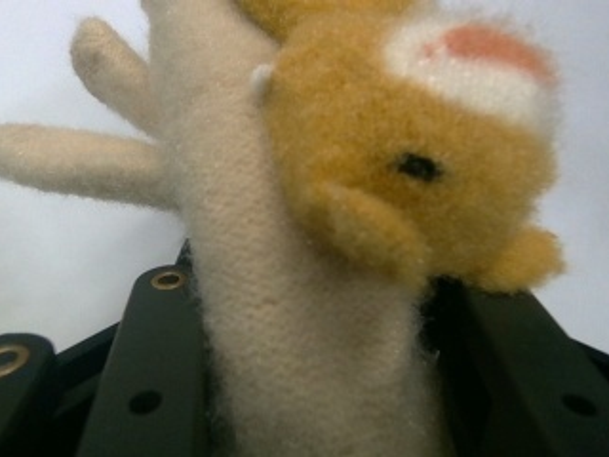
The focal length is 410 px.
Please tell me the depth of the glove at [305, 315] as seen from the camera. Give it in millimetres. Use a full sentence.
The z-distance from the camera to the glove at [305, 315] is 67 mm.
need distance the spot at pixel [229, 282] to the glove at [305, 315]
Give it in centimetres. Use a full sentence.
The glove at [305, 315] lies at a distance from the spot at pixel [229, 282] of about 1.4 cm.
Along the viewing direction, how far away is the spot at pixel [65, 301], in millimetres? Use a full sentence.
From the viewpoint of this photo, the spot at pixel [65, 301] is 186 mm away.
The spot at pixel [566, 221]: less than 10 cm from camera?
No.
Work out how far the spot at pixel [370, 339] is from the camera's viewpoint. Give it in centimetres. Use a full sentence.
The camera sees the spot at pixel [370, 339] at a depth of 6.8 cm.
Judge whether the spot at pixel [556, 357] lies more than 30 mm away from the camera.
Yes.
